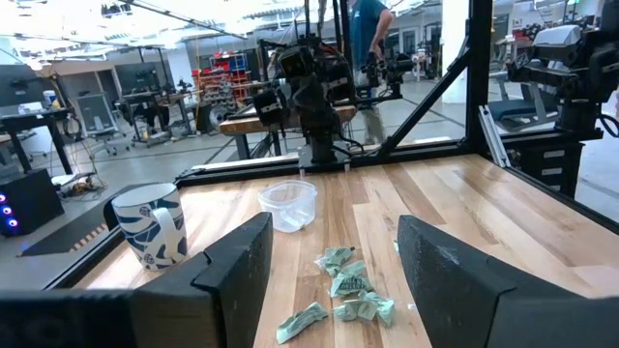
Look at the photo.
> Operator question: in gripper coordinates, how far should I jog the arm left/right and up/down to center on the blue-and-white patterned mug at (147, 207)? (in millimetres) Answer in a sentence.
The gripper should go 224 mm to the left and 119 mm down.
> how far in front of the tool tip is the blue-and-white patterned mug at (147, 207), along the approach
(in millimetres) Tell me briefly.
Around 268 mm forward.
